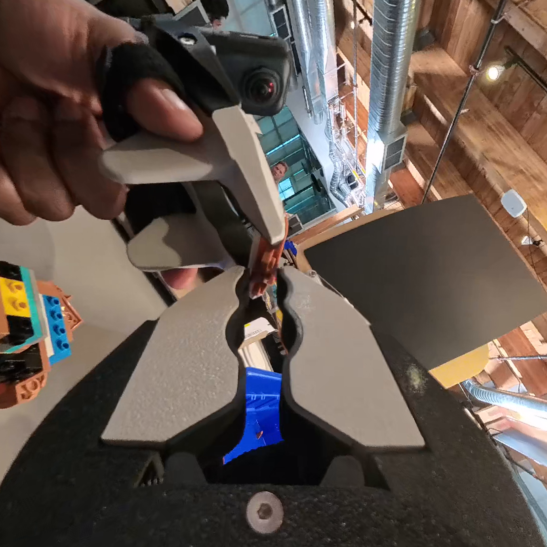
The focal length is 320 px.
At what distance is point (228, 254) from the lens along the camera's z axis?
162 mm

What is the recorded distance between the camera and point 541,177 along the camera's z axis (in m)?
3.174

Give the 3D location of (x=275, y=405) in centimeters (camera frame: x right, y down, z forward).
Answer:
(0.1, 15.1, 35.5)

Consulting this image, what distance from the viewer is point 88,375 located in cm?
7.4

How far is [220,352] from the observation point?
0.272 ft

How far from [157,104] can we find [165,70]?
17mm

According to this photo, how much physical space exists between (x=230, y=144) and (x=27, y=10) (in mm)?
102

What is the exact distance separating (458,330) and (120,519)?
0.624 meters

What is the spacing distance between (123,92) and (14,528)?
0.427 feet

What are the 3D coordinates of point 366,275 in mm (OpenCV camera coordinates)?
(170, 6, 596)

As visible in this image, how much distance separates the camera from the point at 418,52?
3.867 metres

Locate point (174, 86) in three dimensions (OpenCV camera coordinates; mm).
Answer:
(-38, -71, 126)

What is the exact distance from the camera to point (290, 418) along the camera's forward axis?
7.0cm

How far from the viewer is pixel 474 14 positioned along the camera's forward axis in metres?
3.192

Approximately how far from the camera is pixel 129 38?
140 millimetres

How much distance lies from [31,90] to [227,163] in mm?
104

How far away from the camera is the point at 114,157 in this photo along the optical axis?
0.117m
